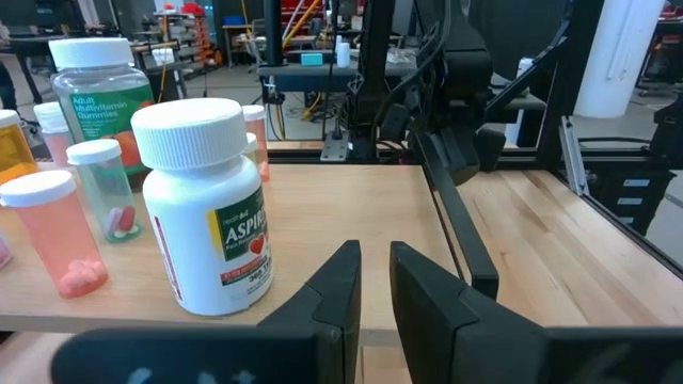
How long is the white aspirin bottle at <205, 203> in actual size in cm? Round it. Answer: 10 centimetres
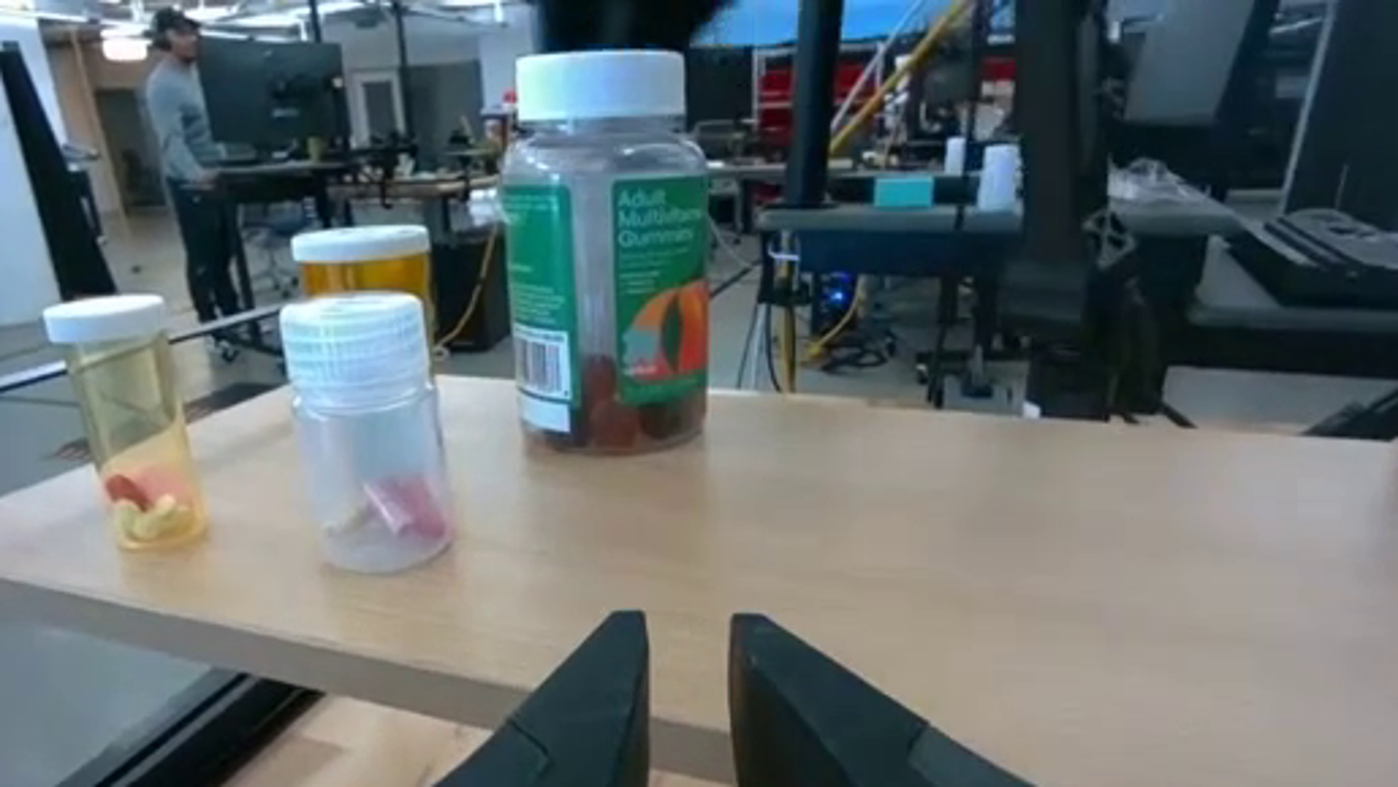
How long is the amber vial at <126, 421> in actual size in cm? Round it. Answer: 6 centimetres
